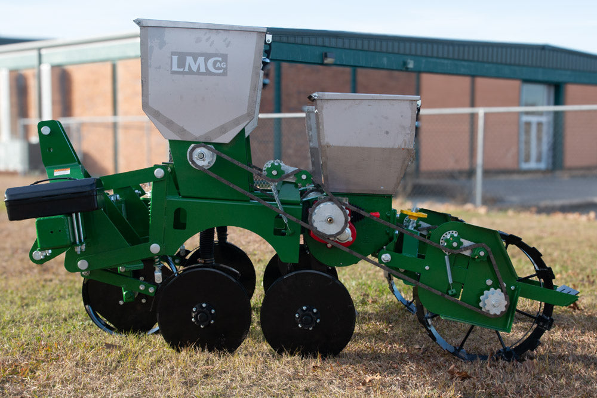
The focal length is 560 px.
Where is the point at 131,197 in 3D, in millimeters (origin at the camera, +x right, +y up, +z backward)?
(-1184, 8, -4008)

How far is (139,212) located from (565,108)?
8038 millimetres

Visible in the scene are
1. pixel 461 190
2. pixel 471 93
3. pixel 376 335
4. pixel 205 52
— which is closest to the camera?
pixel 205 52

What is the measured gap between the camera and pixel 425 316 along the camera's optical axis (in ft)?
11.6

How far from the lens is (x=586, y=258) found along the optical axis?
6328 millimetres

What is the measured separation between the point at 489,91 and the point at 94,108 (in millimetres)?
14123

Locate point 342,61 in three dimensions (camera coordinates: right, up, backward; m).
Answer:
(0.36, 1.10, -4.52)

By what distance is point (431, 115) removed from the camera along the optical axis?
20.1 meters

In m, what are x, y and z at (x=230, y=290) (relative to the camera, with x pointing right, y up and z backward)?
(-0.41, -0.55, -3.40)

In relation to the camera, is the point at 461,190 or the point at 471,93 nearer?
the point at 461,190

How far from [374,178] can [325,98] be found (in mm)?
584

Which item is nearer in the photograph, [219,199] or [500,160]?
[219,199]

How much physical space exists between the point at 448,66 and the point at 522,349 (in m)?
3.26

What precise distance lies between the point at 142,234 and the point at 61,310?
1.13 metres

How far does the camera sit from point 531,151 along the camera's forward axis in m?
21.9

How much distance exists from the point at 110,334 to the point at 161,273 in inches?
29.5

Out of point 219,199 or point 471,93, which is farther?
point 471,93

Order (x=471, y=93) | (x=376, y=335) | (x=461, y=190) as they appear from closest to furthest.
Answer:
(x=376, y=335), (x=461, y=190), (x=471, y=93)

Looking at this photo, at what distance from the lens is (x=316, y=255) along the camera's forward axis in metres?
3.52

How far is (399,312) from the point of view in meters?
4.47

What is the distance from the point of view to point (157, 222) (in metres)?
3.41

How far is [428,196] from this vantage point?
44.1 feet

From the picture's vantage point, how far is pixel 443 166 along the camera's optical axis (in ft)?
64.6
